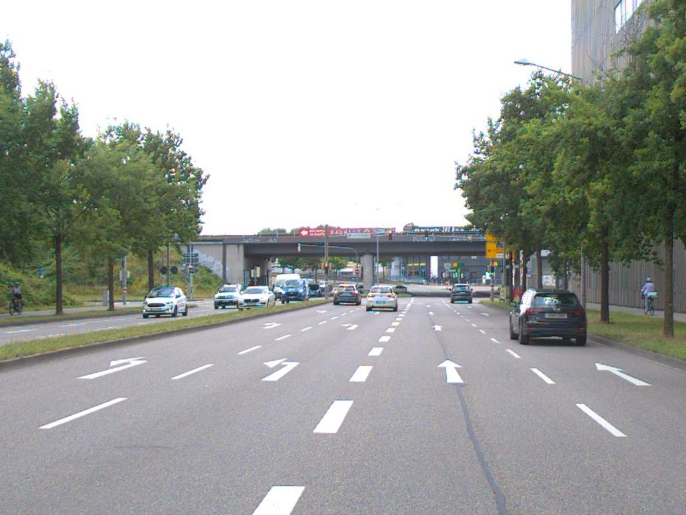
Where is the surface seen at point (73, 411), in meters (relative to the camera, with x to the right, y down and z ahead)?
(-3.12, 1.71, 12.76)

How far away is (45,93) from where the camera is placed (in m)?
50.9

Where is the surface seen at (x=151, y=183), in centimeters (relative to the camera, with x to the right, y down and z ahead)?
(-1188, -440, 6848)

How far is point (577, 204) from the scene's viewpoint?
37.3 metres

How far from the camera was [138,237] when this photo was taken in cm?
7343

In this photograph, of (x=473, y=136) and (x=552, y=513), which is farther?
(x=473, y=136)

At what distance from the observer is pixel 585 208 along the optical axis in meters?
36.7

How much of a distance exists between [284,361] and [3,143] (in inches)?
1215

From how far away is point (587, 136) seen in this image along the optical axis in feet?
92.2

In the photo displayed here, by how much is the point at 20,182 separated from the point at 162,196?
99.5 ft

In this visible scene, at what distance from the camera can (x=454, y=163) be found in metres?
58.9

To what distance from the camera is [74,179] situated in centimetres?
5689

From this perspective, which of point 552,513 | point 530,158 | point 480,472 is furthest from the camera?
point 530,158

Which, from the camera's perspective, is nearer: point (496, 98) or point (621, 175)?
point (621, 175)

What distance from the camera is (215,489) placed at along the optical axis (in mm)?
7951

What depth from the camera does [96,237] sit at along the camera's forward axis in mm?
63063

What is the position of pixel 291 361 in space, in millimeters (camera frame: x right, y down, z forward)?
(-999, 1935, 21014)

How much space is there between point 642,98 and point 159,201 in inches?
1821

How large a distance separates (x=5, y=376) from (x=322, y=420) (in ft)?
24.4

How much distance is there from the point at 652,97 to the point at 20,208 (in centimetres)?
3443

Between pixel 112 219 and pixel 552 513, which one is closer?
pixel 552 513

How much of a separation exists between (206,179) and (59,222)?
23.5 metres

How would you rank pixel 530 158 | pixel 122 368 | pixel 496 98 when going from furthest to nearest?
pixel 496 98
pixel 530 158
pixel 122 368
